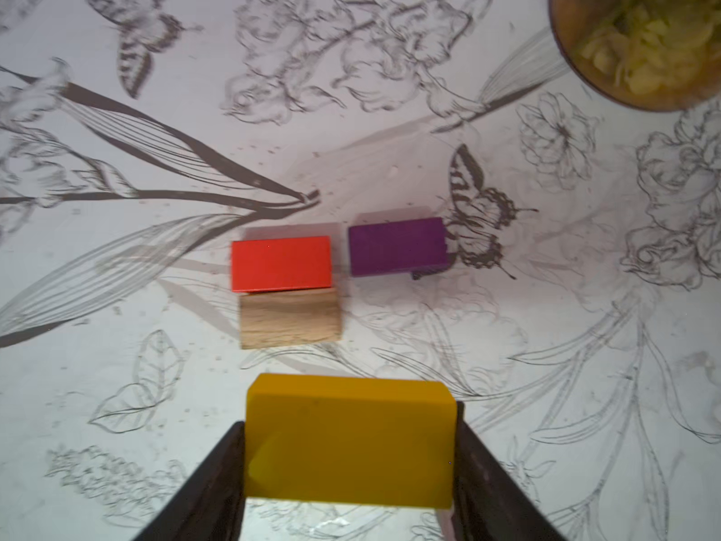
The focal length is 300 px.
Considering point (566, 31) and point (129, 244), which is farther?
point (566, 31)

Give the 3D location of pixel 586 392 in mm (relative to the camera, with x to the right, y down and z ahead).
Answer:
(142, 72, 200)

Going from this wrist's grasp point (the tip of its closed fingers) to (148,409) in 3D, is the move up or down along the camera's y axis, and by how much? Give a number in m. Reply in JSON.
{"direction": "down", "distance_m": 0.032}

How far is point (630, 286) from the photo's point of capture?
0.681ft

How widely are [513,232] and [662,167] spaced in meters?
0.11

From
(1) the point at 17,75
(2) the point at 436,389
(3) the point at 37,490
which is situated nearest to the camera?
(2) the point at 436,389

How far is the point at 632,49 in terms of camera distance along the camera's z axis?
0.640 ft

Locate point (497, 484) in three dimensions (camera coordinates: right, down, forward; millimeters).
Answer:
(30, 45, 70)

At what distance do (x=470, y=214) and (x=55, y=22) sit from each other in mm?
319

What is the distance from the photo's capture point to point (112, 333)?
0.19m

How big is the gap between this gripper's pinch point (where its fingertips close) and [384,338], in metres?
0.10

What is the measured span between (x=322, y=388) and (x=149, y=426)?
162mm

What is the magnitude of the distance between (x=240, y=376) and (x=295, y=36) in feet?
0.72

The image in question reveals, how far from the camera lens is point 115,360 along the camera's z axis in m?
0.19

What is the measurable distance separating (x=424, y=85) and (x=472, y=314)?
0.491 feet

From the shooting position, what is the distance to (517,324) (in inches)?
7.92

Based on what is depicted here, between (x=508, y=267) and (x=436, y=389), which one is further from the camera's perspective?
(x=508, y=267)

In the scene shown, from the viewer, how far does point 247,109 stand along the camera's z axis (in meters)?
0.20

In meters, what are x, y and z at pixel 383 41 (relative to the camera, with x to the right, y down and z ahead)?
(0.016, -0.152, 0.215)

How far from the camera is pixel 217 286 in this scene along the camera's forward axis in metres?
0.19

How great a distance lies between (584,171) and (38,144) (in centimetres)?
37.3

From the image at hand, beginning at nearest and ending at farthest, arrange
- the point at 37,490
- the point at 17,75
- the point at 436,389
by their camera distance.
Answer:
the point at 436,389
the point at 37,490
the point at 17,75

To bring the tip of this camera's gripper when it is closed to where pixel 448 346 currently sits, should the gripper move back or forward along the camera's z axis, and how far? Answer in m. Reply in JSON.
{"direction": "forward", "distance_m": 0.101}

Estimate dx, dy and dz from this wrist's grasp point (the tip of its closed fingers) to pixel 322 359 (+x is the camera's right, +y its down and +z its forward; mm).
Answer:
(-20, 3, 96)

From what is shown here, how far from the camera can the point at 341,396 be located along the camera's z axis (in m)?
0.09

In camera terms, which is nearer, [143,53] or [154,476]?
[154,476]

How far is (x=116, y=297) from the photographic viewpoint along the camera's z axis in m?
0.19
